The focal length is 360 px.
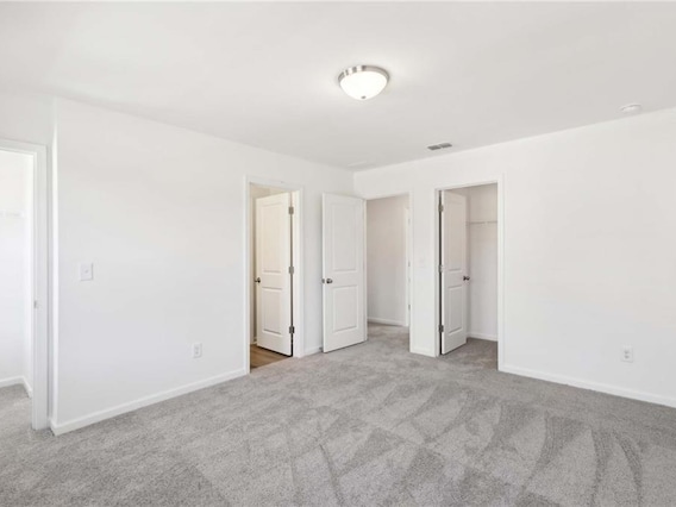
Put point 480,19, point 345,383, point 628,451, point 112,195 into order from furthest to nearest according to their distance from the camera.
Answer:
point 345,383 → point 112,195 → point 628,451 → point 480,19

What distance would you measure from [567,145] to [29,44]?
4.10m

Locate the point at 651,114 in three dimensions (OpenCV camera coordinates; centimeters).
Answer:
(256, -114, 305)

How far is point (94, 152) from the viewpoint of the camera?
2743 millimetres

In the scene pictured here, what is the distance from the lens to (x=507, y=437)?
8.16 feet

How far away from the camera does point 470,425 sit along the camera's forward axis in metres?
2.66

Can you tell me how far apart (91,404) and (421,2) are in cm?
336

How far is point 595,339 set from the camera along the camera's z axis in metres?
3.35

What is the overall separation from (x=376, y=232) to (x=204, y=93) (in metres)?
4.51

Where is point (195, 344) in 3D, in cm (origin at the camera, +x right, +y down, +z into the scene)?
(-133, 85, 335)

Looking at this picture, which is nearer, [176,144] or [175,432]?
[175,432]

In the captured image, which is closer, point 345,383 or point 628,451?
point 628,451

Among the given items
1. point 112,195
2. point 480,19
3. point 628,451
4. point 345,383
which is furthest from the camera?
point 345,383

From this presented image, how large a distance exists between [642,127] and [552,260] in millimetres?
1287

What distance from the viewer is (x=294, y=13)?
171 cm

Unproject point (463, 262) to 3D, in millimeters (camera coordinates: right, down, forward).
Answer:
(1697, 121, 4982)

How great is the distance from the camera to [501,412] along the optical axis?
2.87 meters

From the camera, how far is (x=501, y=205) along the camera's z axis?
3857mm

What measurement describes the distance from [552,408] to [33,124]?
447cm

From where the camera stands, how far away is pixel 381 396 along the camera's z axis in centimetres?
318

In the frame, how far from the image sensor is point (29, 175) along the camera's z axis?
3086 millimetres

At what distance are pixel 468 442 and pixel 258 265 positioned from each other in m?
3.34

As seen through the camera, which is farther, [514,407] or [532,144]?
[532,144]
